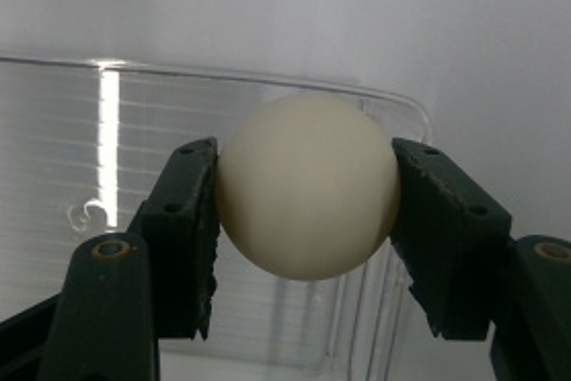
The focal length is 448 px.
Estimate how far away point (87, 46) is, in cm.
20.2
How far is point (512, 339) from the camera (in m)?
0.06
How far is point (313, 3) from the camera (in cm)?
19.3
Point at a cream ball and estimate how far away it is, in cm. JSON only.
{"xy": [307, 184], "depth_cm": 7.7}
